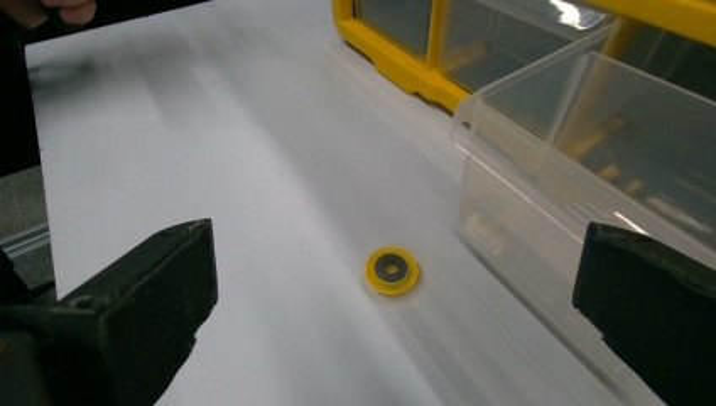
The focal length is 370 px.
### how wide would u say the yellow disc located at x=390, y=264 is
1.1in

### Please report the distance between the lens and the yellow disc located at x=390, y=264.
8.1in

